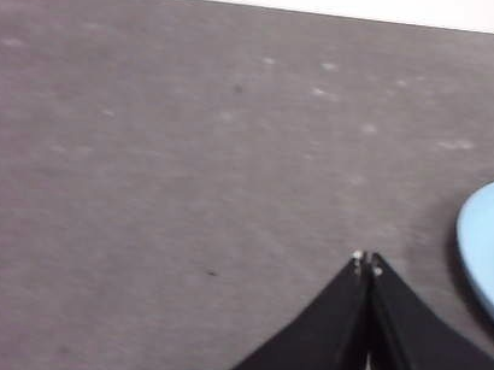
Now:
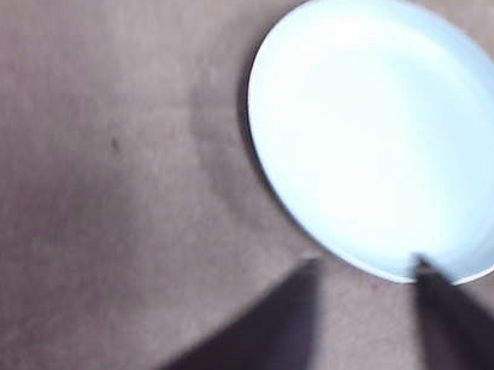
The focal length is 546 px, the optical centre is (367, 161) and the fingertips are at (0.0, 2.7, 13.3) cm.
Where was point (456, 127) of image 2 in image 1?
out of view
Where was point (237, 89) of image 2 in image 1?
[446, 248]
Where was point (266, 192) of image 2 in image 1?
[485, 328]
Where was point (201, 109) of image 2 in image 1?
[416, 262]
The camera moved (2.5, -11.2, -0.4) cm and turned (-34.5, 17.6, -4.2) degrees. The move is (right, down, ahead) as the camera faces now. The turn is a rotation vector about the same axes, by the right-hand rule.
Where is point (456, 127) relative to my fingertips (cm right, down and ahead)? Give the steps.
Same point in image 1: out of view, so can't triangulate
Depth by eye ≈ 38.5 cm
Right of the camera = (x - centre x) · depth / focal length = (456 - 367) · 38.5 / 546 = 6.3 cm
Down from the camera = (y - centre y) · depth / focal length = (127 - 161) · 38.5 / 546 = -2.4 cm
Offset = (right, down, depth) - fingertips = (6.3, -2.4, 38.5) - (0.0, 2.7, 13.3) = (6.3, -5.1, 25.2) cm
Between the fingers? no
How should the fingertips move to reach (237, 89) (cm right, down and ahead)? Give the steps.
Same point in image 1: (446, 248)
Lens distortion: small
Without the rotation = (446, 248) rotated by (34.5, -17.6, 4.2) degrees = (277, -102)
Parallax in y = -102 - 89 = -191 px
Pixels from centre = -102 - 161 = -263 px
Depth = (focal length · move down - pixels from centre · move ahead) / parallax = (546 · (-11.2) - (-263) · (-0.4)) / (-191) = (-6115.2 - 105.2) / (-191) = -6220.4 / (-191) = 32.6 cm
Right of the camera = (x - centre x) · depth / focal length = (237 - 367) · 32.6 / 546 = -7.8 cm
Down from the camera = (y - centre y) · depth / focal length = (89 - 161) · 32.6 / 546 = -4.3 cm
Offset = (right, down, depth) - fingertips = (-7.8, -4.3, 32.6) - (0.0, 2.7, 13.3) = (-7.8, -7.0, 19.3) cm
Between the fingers? no
